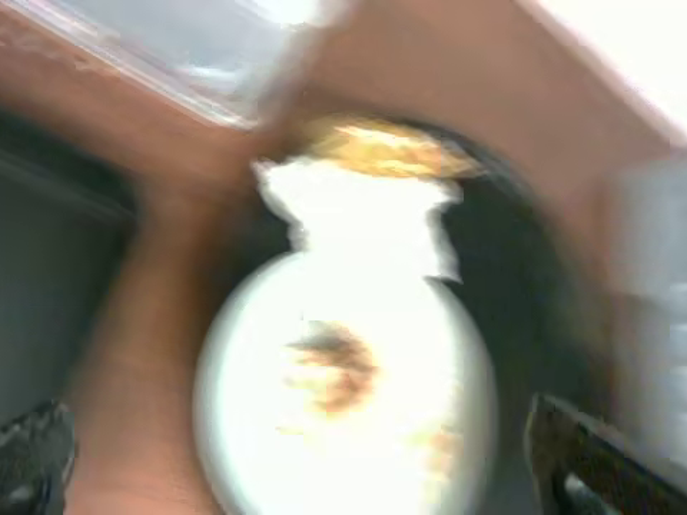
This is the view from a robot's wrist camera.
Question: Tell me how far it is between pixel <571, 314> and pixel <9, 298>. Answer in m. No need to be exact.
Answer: The distance is about 0.45 metres.

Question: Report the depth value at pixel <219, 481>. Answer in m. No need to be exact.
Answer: It's roughly 0.25 metres from the lens.

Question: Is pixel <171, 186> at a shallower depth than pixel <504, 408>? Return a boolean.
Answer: true

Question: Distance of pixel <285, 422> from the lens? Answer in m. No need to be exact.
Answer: The depth is 0.27 metres.

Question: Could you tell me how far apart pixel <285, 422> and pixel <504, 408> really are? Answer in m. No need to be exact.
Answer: They're about 0.19 metres apart.

